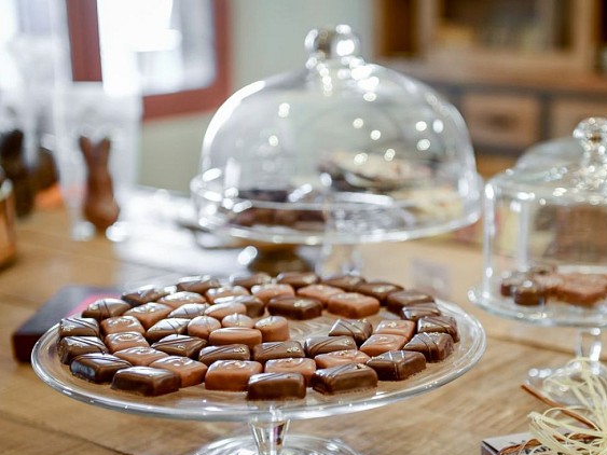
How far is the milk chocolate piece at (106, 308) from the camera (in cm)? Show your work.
Edge pixels: (81, 316), (128, 303)
Physical size ≈ 5.0 cm
Size in pixels = √((128 − 81)² + (316 − 303)²) = 49 px
Focal length ≈ 990 px
Depth = focal length × physical size ÷ size in pixels = 990 × 5.0 ÷ 49 = 101.0 cm
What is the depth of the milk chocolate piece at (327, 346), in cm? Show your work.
Edge pixels: (304, 350), (355, 340)
Physical size ≈ 4.8 cm
Size in pixels = √((355 − 304)² + (350 − 340)²) = 52 px
Depth = focal length × physical size ÷ size in pixels = 990 × 4.8 ÷ 52 = 91.4 cm
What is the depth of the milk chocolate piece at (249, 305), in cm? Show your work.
Edge pixels: (238, 295), (259, 316)
Physical size ≈ 3.1 cm
Size in pixels = √((259 − 238)² + (316 − 295)²) = 30 px
Depth = focal length × physical size ÷ size in pixels = 990 × 3.1 ÷ 30 = 102.3 cm
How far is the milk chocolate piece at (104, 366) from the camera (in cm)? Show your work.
Edge pixels: (71, 361), (129, 366)
Physical size ≈ 5.1 cm
Size in pixels = √((129 − 71)² + (366 − 361)²) = 58 px
Depth = focal length × physical size ÷ size in pixels = 990 × 5.1 ÷ 58 = 87.1 cm
